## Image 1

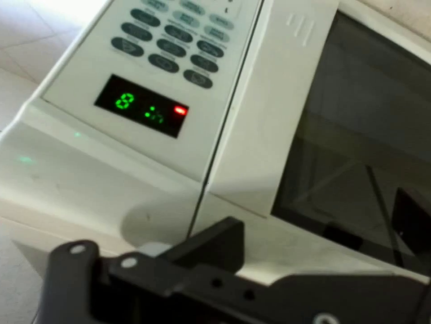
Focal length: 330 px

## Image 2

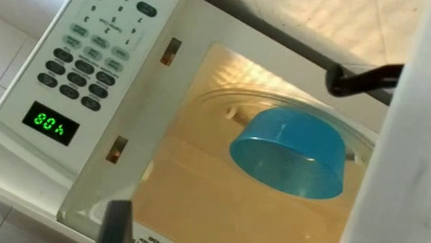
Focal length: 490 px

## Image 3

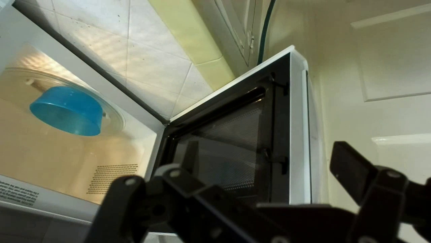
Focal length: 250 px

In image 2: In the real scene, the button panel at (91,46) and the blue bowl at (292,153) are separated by 21.1cm, point to point.
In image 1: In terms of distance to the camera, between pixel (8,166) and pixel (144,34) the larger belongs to pixel (144,34).
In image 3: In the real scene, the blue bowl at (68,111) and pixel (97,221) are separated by 42.8cm, point to point.
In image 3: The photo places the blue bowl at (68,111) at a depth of 44.4cm.
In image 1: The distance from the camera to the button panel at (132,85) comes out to 15.6cm.
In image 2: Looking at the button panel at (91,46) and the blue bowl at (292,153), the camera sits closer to the button panel.
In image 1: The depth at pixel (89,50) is 15.6cm.
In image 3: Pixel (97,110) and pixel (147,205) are 41.2cm apart.
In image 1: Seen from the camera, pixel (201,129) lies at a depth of 15.8cm.
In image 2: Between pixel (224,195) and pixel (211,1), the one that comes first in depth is pixel (211,1).
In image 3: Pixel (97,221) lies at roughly 8.5cm from the camera.
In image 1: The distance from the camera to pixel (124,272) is 9.5cm.
